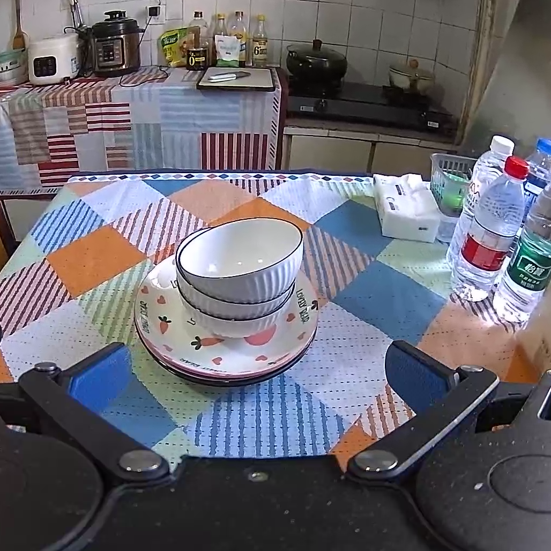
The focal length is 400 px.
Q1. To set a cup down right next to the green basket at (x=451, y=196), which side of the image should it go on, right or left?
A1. Right.

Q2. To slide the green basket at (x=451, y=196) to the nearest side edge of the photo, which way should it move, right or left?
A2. Right.

